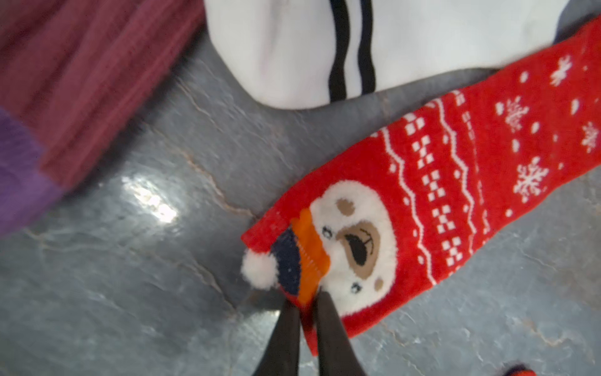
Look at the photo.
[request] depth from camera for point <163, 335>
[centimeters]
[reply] 8.4
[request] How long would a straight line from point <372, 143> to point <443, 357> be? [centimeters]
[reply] 14.8
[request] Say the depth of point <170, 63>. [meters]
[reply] 0.063
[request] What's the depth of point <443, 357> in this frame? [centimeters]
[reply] 14.0
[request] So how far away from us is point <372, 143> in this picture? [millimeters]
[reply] 89
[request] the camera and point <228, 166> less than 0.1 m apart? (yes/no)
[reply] yes
